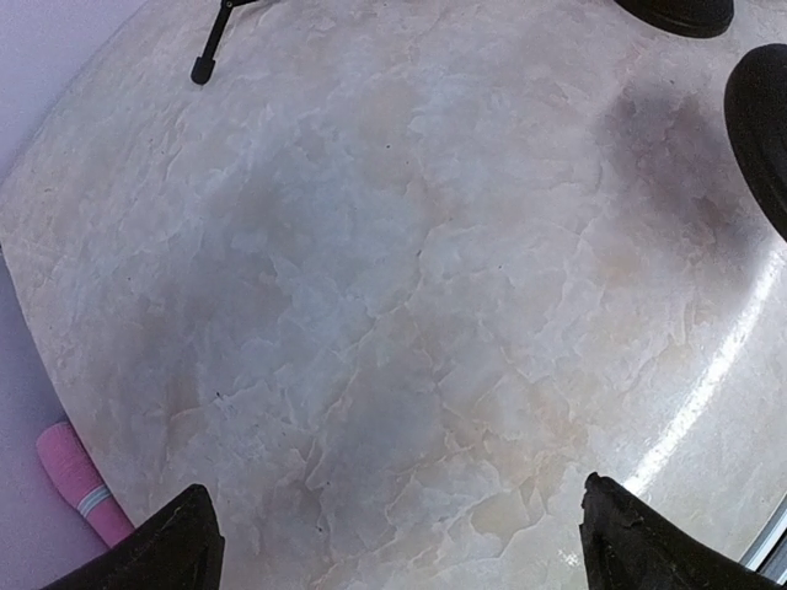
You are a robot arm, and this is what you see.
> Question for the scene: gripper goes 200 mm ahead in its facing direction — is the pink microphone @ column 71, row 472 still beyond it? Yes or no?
No
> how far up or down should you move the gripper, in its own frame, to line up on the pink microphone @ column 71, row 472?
Down by 129 mm
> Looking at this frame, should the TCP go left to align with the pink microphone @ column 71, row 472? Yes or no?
Yes
